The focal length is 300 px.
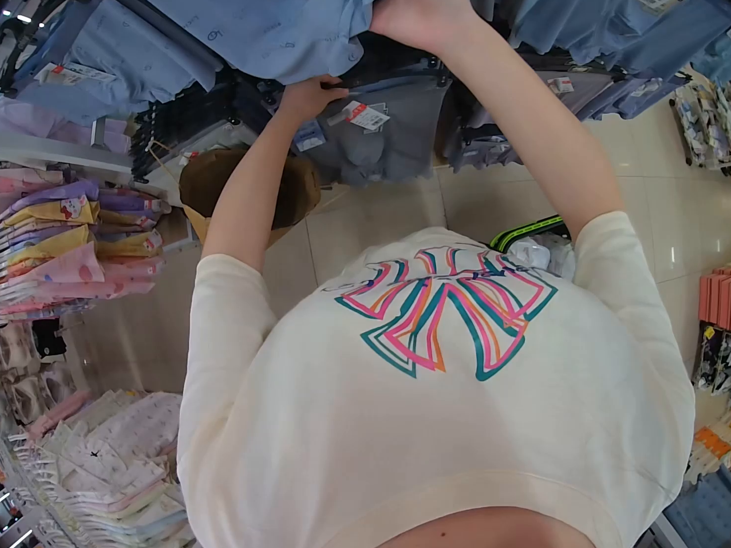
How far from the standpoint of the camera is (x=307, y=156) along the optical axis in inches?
22.68

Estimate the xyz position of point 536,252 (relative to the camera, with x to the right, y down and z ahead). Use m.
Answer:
(0.550, -0.075, 0.866)

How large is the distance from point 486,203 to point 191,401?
1337 mm

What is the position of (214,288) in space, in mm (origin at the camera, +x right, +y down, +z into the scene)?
(-134, 12, 245)

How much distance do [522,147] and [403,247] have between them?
0.173m

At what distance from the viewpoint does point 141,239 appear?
0.855 metres

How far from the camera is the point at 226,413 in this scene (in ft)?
0.544

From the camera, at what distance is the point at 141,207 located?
0.858m

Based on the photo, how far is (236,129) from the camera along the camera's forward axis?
1.542 ft

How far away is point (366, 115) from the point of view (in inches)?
18.46

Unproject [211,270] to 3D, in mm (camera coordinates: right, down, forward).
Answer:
(-141, -4, 254)

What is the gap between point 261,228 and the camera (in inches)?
11.84

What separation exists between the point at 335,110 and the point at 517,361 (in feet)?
1.453

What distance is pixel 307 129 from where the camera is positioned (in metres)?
0.464

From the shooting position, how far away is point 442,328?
0.198 metres
